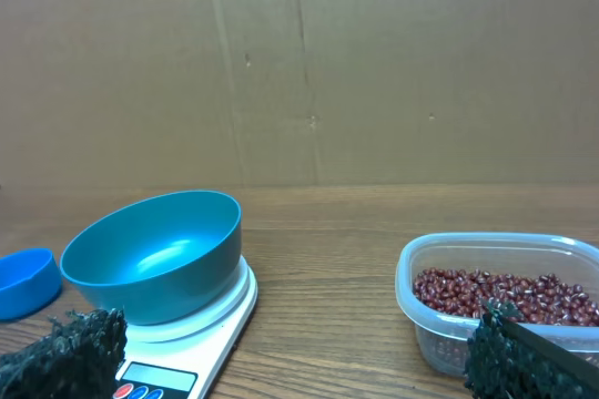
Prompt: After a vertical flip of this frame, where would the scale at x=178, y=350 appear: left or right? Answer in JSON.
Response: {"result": "left"}

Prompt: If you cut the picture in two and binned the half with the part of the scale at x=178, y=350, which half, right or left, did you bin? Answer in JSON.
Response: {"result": "left"}

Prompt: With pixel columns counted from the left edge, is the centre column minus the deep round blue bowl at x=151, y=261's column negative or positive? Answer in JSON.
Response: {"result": "positive"}

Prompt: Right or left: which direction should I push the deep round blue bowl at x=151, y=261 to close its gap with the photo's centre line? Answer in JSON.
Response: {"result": "right"}

